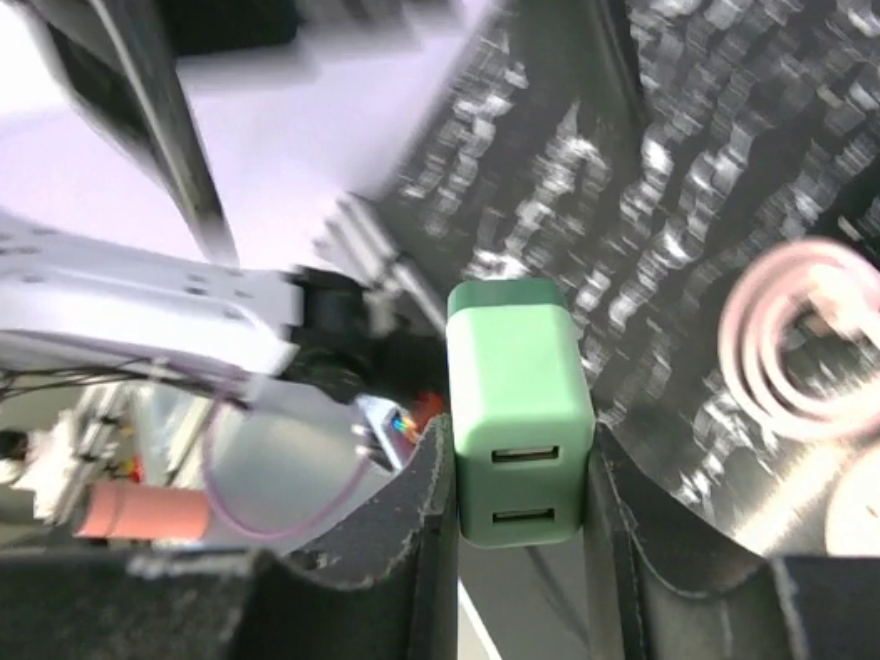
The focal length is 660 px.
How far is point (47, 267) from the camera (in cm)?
38.4
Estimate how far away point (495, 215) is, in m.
0.584
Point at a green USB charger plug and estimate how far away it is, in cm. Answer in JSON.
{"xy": [517, 381], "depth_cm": 12.3}
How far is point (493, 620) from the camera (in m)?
0.467
